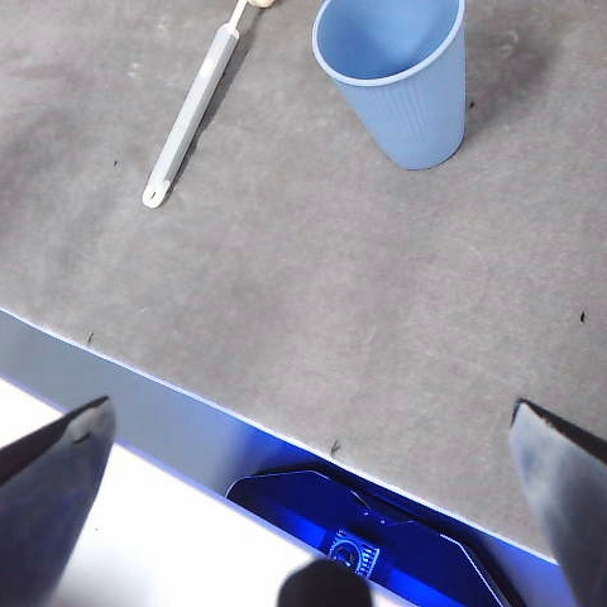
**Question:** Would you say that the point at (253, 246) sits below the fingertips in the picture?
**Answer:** No.

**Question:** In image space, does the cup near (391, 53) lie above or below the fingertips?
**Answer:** The cup near (391, 53) appears above the fingertips in the frame.

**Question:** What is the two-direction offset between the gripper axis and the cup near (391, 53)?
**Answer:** 49 millimetres right and 88 millimetres up, then it's aligned.

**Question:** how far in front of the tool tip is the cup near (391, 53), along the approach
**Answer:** 287 millimetres in the pointing direction.

